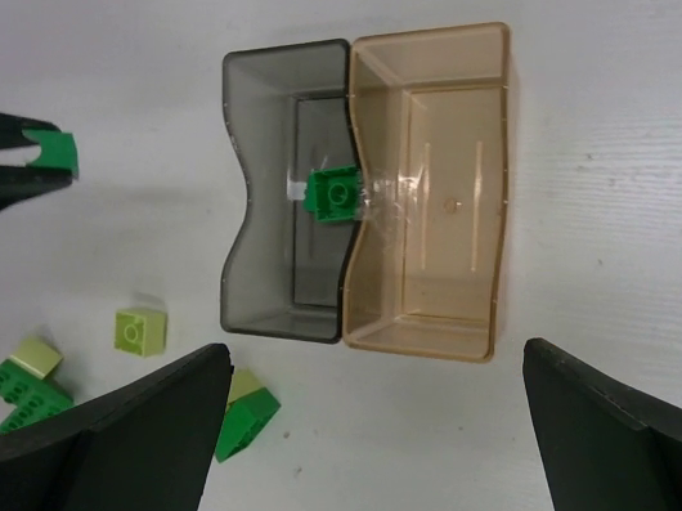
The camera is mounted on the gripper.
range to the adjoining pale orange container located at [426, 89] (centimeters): 30.9
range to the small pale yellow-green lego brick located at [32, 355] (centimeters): 42.8
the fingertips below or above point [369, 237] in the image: below
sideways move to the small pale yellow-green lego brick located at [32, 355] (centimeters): 30.1 to the left
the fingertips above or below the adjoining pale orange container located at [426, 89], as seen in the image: below
